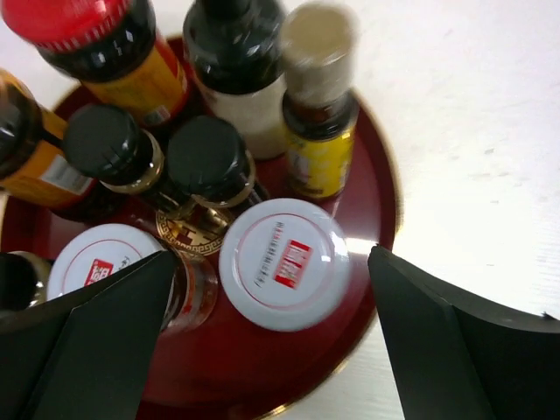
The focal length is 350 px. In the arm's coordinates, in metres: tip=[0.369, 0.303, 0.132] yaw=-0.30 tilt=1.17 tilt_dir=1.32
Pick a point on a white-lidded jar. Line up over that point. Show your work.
White-lidded jar: pixel (284, 262)
Going straight down, the gripper lands at: (273, 261)
Gap right in the picture ~ 0.005 m
Gap up in the picture ~ 0.000 m
Picture right, in the arm's axes = (cos(yaw), sin(yaw)) = (cos(-0.30), sin(-0.30)) = (0.955, -0.296)
Picture up, in the arm's axes = (-sin(yaw), cos(yaw)) = (0.296, 0.955)
Move = gap right * picture right + gap up * picture up = 0.005 * (0.955, -0.296) + 0.000 * (0.296, 0.955) = (0.005, -0.001) m
Goal = tip + move = (0.369, 0.303) + (0.005, -0.001) = (0.374, 0.302) m
Length of the move = sqrt(0.005**2 + (-0.001)**2) = 0.005 m
Lined up before the move (within 0.02 m)? 0.005 < 0.02, so yes
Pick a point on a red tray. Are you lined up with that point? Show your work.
Red tray: pixel (226, 369)
Going straight down, the gripper lands at: (273, 261)
Gap right in the picture ~ -0.049 m
Gap up in the picture ~ -0.059 m
Picture right, in the arm's axes = (cos(yaw), sin(yaw)) = (cos(-0.30), sin(-0.30)) = (0.955, -0.296)
Picture up, in the arm's axes = (-sin(yaw), cos(yaw)) = (0.296, 0.955)
Move = gap right * picture right + gap up * picture up = -0.049 * (0.955, -0.296) + (-0.059) * (0.296, 0.955) = (-0.064, -0.042) m
Goal = tip + move = (0.369, 0.303) + (-0.064, -0.042) = (0.305, 0.261) m
Length of the move = sqrt((-0.064)**2 + (-0.042)**2) = 0.077 m
Lined up (within 0.02 m)? 0.077 >= 0.02, so no
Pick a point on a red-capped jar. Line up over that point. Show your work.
Red-capped jar: pixel (103, 43)
Going straight down, the gripper lands at: (273, 261)
Gap right in the picture ~ -0.080 m
Gap up in the picture ~ 0.107 m
Picture right, in the arm's axes = (cos(yaw), sin(yaw)) = (cos(-0.30), sin(-0.30)) = (0.955, -0.296)
Picture up, in the arm's axes = (-sin(yaw), cos(yaw)) = (0.296, 0.955)
Move = gap right * picture right + gap up * picture up = -0.080 * (0.955, -0.296) + 0.107 * (0.296, 0.955) = (-0.045, 0.126) m
Goal = tip + move = (0.369, 0.303) + (-0.045, 0.126) = (0.324, 0.429) m
Length of the move = sqrt((-0.045)**2 + 0.126**2) = 0.134 m
Lined up before the move (within 0.02 m)? 0.134 >= 0.02, so no
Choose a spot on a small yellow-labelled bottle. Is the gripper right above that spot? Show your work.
Small yellow-labelled bottle: pixel (319, 107)
Going straight down, the gripper lands at: (273, 261)
Gap right in the picture ~ 0.024 m
Gap up in the picture ~ 0.060 m
Picture right, in the arm's axes = (cos(yaw), sin(yaw)) = (cos(-0.30), sin(-0.30)) = (0.955, -0.296)
Picture up, in the arm's axes = (-sin(yaw), cos(yaw)) = (0.296, 0.955)
Move = gap right * picture right + gap up * picture up = 0.024 * (0.955, -0.296) + 0.060 * (0.296, 0.955) = (0.041, 0.050) m
Goal = tip + move = (0.369, 0.303) + (0.041, 0.050) = (0.410, 0.353) m
Length of the move = sqrt(0.041**2 + 0.050**2) = 0.065 m
Lined up (within 0.02 m)? 0.065 >= 0.02, so no
